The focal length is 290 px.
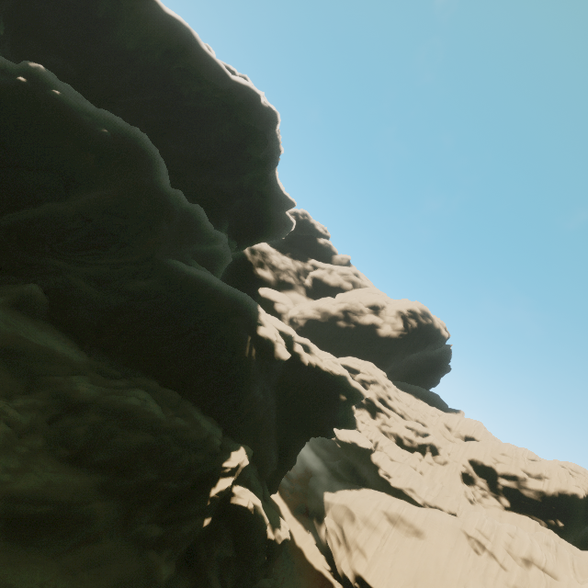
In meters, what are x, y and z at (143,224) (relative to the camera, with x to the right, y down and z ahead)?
(-11.09, -5.12, 21.70)

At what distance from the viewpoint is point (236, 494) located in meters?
17.5

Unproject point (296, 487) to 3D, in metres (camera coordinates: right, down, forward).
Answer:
(0.34, 28.33, 43.06)

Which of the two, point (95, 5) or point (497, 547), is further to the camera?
point (95, 5)

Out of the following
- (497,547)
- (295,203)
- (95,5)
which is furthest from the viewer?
(295,203)

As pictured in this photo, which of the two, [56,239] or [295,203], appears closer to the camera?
[56,239]

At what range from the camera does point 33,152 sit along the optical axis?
17547 mm

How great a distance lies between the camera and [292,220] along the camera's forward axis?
59.5 m

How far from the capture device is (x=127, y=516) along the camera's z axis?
13453mm

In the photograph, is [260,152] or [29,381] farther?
[260,152]

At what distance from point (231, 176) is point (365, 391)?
34.9 m

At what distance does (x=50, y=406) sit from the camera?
13938 mm

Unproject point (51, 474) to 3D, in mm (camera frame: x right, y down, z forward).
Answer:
(-9695, 7230, 11773)

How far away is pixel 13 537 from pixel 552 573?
1618 inches

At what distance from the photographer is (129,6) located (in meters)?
33.7

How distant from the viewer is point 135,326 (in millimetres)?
21219

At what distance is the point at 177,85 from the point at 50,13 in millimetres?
13081

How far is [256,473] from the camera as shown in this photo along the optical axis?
2205cm

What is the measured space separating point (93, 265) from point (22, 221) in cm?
464

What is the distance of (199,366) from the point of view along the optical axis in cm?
2356

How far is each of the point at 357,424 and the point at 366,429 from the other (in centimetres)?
1764

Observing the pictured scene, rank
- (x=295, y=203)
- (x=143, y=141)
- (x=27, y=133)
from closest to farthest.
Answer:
1. (x=27, y=133)
2. (x=143, y=141)
3. (x=295, y=203)

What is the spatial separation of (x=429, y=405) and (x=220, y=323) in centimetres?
6297
